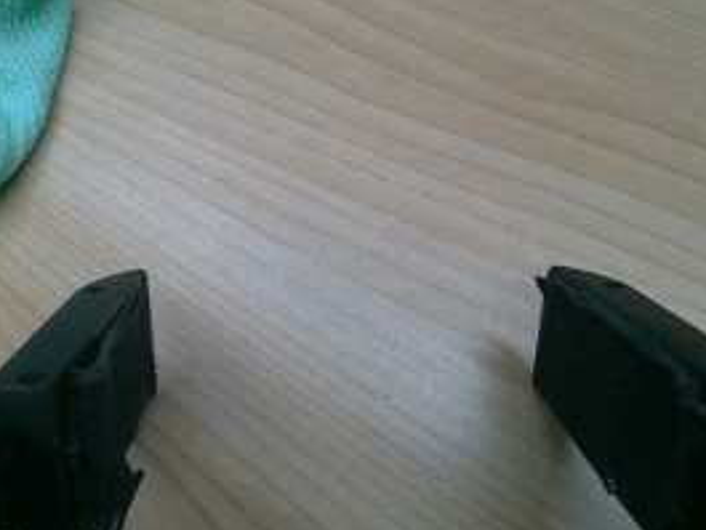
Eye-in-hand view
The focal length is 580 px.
Prompt: Range to the spot at pixel (150, 201) (centimeters)? Just the number.
Response: 12.3

Prompt: I'm checking: the spot at pixel (483, 427) further than 25 cm from the camera?
Response: No.

Prompt: nearer the camera? the spot at pixel (504, 118) or the spot at pixel (411, 310)
Response: spot at pixel (411, 310)

Prompt: Is the spot at pixel (81, 17) further away from the camera than the spot at pixel (187, 403)?
Response: Yes.

Prompt: Has the spot at pixel (235, 456) got more than 20 cm of space between it and the camera?
Response: No.

